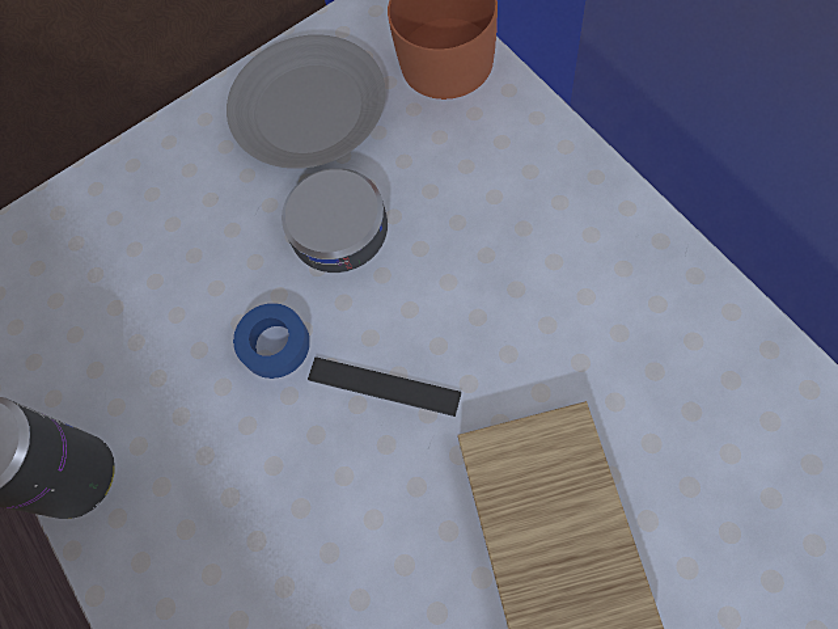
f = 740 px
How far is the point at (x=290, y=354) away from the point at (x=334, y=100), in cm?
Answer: 25
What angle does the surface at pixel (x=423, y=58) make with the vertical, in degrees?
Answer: 1
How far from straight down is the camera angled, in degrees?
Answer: 22
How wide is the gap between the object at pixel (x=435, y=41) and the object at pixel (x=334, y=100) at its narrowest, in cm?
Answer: 2
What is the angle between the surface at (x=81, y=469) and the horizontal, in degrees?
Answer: 90
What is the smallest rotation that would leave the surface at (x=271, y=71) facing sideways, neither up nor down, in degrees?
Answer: 61
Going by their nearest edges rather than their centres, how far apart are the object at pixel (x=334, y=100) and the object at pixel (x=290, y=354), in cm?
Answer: 13
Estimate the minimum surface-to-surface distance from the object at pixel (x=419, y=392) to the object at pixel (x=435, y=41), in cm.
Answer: 26
